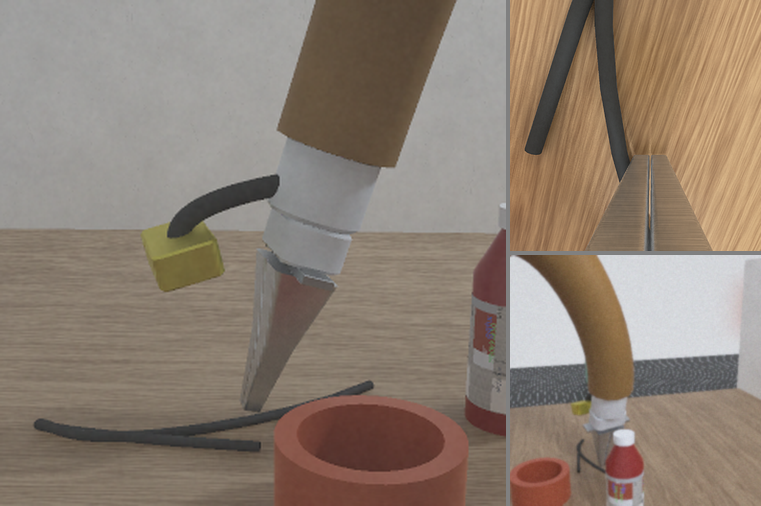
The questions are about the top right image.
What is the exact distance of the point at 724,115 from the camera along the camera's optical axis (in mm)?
105

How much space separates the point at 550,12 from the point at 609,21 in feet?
0.080

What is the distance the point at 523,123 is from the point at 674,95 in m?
0.066

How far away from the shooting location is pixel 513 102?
10.7 centimetres

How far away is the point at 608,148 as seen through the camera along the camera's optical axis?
0.362 feet

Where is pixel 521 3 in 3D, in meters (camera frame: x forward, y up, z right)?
(0.097, 0.047, -0.044)

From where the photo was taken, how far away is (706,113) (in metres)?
0.105

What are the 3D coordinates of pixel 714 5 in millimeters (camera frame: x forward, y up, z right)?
(95, 48, 31)

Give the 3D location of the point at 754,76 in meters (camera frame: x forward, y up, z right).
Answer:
(0.101, 0.021, 0.050)

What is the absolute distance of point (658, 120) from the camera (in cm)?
10.7

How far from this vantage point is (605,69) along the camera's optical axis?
9.5cm

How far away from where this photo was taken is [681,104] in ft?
0.343

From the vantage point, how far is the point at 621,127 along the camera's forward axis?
102 mm

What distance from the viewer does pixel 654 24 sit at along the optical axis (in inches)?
3.84

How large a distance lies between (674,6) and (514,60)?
68 mm
